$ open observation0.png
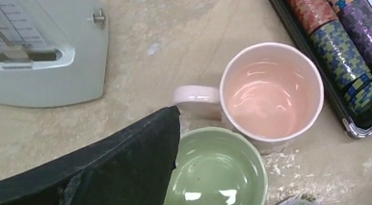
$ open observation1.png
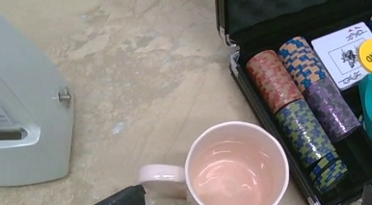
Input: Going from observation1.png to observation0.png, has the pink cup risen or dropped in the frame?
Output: Risen.
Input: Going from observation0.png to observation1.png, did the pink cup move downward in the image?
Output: Yes.
